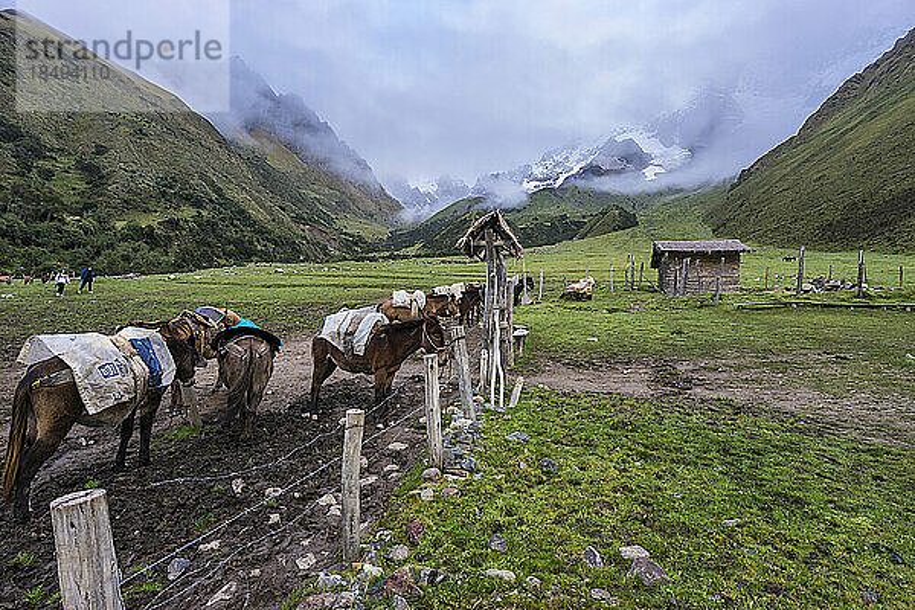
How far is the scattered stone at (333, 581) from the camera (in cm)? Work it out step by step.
Endpoints: (316, 580), (347, 583)
Real span ≈ 27.4 cm
Span in pixels = √((347 − 316)² + (583 − 580)²) = 31 px
Focal length ≈ 420 px
Depth = focal length × real span / span in pixels = 420 × 27.4 / 31 = 371.2 cm
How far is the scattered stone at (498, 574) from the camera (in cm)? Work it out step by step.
Endpoints: (485, 571), (516, 577)
Real span ≈ 27.1 cm
Span in pixels = √((516 − 485)² + (577 − 571)²) = 32 px
Depth = focal length × real span / span in pixels = 420 × 27.1 / 32 = 355.7 cm
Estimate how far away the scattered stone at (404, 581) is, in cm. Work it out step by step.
Endpoints: (385, 587), (420, 587)
Real span ≈ 29.4 cm
Span in pixels = 420 − 385 = 35 px
Depth = focal length × real span / span in pixels = 420 × 29.4 / 35 = 352.8 cm
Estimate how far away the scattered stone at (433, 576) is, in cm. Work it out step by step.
Endpoints: (419, 573), (447, 576)
Real span ≈ 24.7 cm
Span in pixels = √((447 − 419)² + (576 − 573)²) = 28 px
Depth = focal length × real span / span in pixels = 420 × 24.7 / 28 = 370.5 cm
